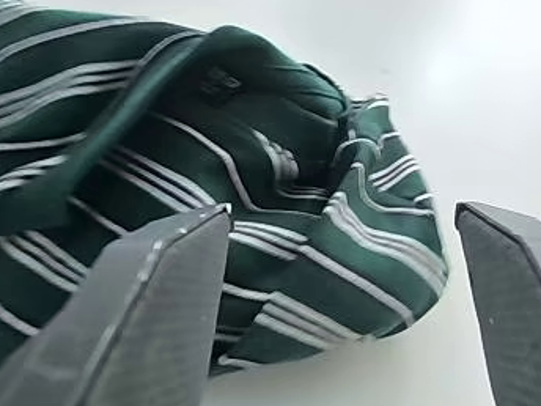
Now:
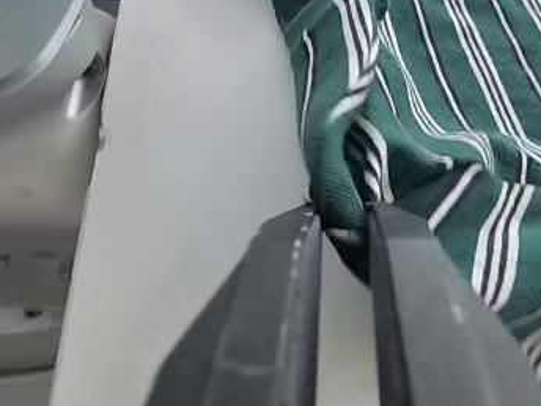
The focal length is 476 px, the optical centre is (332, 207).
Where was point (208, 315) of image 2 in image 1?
on the gripper
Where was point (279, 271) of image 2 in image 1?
on the gripper
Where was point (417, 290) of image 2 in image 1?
on the gripper
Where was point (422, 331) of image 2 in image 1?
on the gripper
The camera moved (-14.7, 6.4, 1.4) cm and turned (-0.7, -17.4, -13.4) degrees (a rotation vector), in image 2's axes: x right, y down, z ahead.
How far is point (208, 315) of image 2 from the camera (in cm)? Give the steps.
Match in image 1: it moves with the camera, so can't triangulate
Depth ~ 6.9 cm
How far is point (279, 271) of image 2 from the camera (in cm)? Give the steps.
Match in image 1: it moves with the camera, so can't triangulate
Depth ~ 7.2 cm
